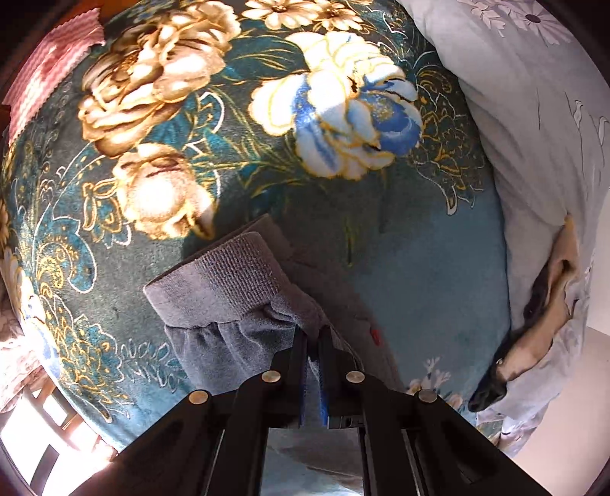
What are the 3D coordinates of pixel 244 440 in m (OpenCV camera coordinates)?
(-0.015, 0.042, 0.043)

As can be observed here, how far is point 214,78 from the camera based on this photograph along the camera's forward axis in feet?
0.428

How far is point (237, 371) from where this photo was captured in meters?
0.146

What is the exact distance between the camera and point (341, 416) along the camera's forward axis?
0.196ft

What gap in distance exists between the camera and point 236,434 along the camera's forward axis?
0.045 m

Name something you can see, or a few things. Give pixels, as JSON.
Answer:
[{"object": "pale blue quilt", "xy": [534, 133]}, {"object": "grey garment", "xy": [228, 289]}, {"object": "pink cloth", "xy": [50, 72]}, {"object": "teal floral blanket", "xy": [236, 152]}]

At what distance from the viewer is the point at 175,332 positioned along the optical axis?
13.5 centimetres

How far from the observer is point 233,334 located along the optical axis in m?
0.134

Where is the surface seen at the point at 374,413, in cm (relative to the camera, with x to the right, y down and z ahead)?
(1.8, 4.1, 5.2)

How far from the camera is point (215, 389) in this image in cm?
14.9

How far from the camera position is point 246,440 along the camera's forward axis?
43 mm
